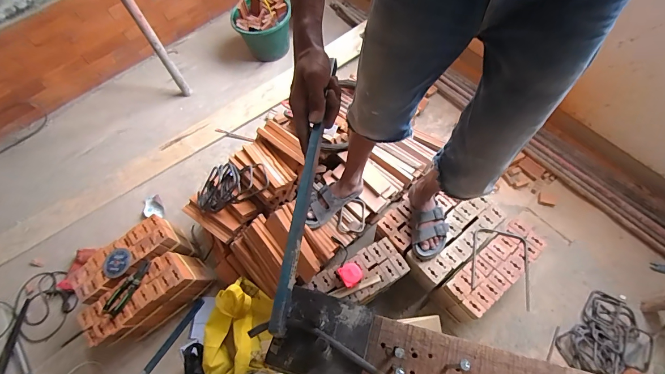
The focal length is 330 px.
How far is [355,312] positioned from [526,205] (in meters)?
1.265

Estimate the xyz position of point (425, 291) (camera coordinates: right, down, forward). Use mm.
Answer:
(338, 381, 1215)

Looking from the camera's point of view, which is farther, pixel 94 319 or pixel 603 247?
pixel 603 247

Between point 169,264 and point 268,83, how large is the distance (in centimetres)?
102.8

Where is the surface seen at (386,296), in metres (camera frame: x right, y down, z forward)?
(0.204, 0.413, 1.255)

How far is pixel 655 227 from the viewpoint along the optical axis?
4.074 feet

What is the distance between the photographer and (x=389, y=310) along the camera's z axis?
4.030 feet

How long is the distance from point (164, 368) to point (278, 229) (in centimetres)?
67.8

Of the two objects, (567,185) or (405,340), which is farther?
(567,185)

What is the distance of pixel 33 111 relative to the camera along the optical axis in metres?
1.673

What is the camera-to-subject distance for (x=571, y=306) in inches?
46.95

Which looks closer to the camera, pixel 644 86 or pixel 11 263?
pixel 644 86

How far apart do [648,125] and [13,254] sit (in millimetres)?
2562

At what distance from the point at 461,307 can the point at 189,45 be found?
1.845 meters

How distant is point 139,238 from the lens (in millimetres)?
1166

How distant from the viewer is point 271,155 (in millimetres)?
1163

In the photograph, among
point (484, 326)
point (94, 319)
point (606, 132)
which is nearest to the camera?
point (94, 319)

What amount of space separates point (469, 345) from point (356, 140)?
75.0 cm

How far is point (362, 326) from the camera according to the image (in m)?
0.335

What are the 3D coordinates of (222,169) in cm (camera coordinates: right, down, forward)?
(-37.7, -5.9, 114.7)

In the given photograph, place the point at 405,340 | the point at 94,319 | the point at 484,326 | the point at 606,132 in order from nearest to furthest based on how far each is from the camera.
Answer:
the point at 405,340 → the point at 94,319 → the point at 484,326 → the point at 606,132

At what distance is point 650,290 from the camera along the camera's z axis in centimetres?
119.1

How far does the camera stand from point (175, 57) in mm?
1738
